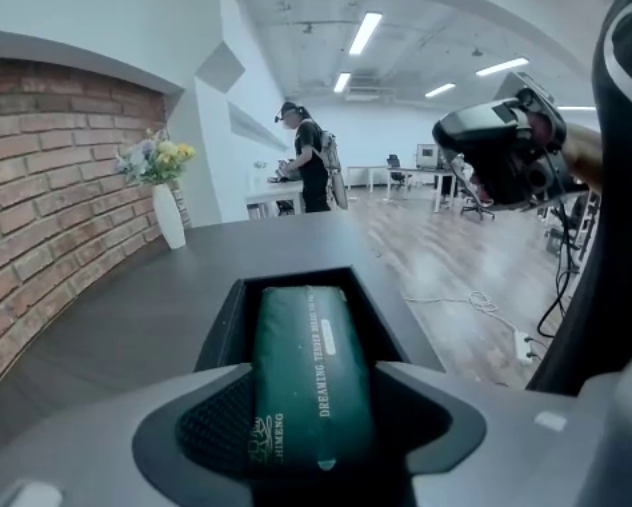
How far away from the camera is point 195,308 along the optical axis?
0.303 m

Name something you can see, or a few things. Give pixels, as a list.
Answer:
- green packet [312,367]

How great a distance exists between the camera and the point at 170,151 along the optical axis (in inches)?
19.76

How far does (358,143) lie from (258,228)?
5.521m

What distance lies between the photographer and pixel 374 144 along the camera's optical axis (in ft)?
16.948

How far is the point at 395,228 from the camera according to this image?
2.739 metres

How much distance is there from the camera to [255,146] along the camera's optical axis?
2404mm

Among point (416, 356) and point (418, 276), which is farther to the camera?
point (418, 276)

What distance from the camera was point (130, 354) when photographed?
20.7 centimetres

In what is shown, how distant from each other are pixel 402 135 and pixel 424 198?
6.545ft

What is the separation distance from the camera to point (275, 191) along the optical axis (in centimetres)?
159.6

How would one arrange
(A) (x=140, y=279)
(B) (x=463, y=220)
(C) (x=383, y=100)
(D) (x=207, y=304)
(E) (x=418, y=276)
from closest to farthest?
1. (D) (x=207, y=304)
2. (A) (x=140, y=279)
3. (E) (x=418, y=276)
4. (B) (x=463, y=220)
5. (C) (x=383, y=100)

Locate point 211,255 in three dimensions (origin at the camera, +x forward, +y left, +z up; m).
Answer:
(0.502, 0.279, -0.002)

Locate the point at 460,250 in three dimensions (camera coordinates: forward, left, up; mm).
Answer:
(2089, -1691, 66)

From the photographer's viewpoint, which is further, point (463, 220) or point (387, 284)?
point (463, 220)

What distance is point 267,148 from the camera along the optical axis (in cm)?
308.6

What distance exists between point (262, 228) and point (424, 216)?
3.295 metres

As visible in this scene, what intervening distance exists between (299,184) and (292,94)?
457.1 centimetres
